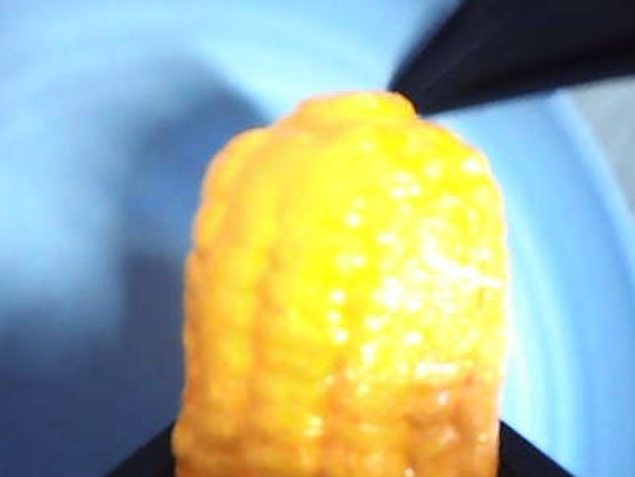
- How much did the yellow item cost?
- I can't tell its price from the photo.
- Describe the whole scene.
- A shiny yellow corn cob fills the middle of the view, seen very close up. Behind it is a blurry blue round surface that looks like a plate or bowl. Dark pointed shapes, probably gripper fingers, reach in at the upper right and the bottom corners.
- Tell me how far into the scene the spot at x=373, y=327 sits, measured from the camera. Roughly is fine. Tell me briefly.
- Roughly 81 millimeters.
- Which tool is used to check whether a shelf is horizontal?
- A spirit level
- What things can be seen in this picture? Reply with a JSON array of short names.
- ["yellow corn cob", "blue round dish", "black gripper fingers"]
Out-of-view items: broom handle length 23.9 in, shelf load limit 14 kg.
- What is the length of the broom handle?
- The broom handle is 23.9 in long.
